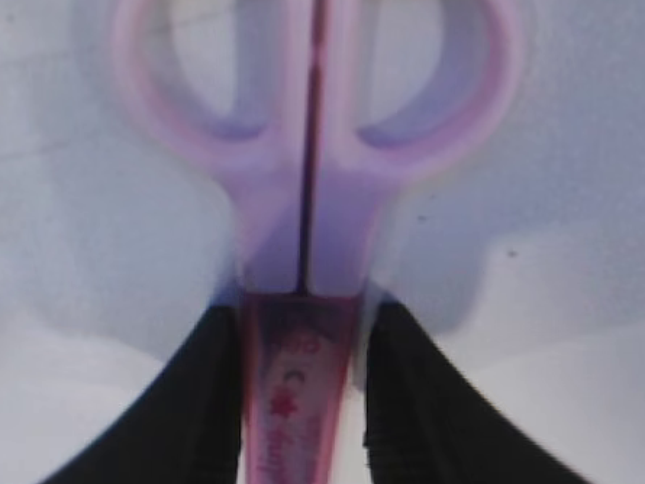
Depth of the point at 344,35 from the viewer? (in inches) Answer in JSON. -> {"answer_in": 3}
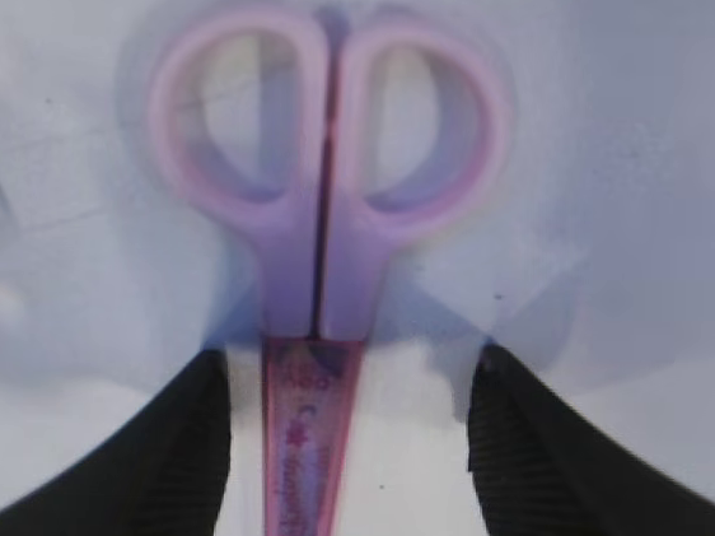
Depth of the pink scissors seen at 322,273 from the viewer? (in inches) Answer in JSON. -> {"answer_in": 4}
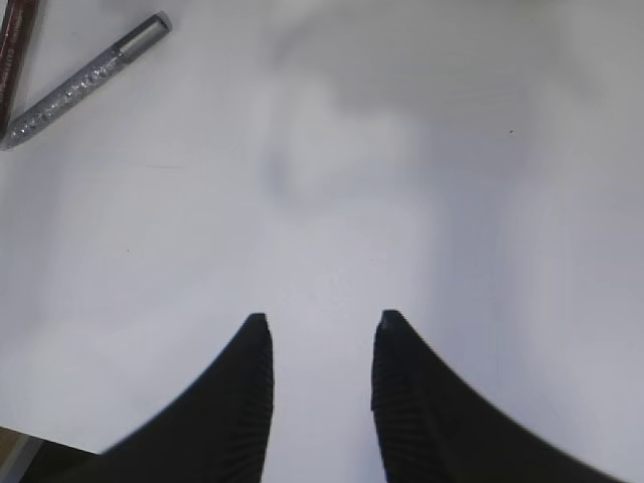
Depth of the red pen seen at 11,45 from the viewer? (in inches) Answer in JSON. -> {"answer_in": 12}
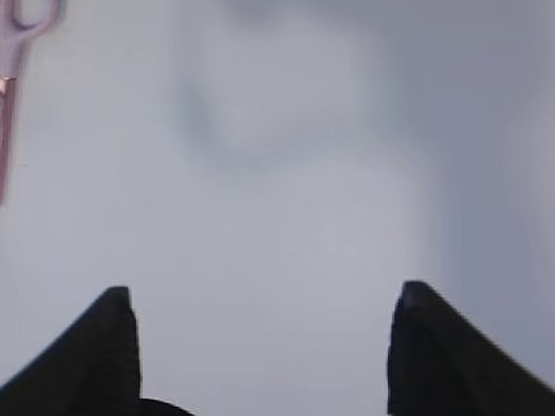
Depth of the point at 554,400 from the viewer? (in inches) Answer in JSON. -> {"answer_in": 3}
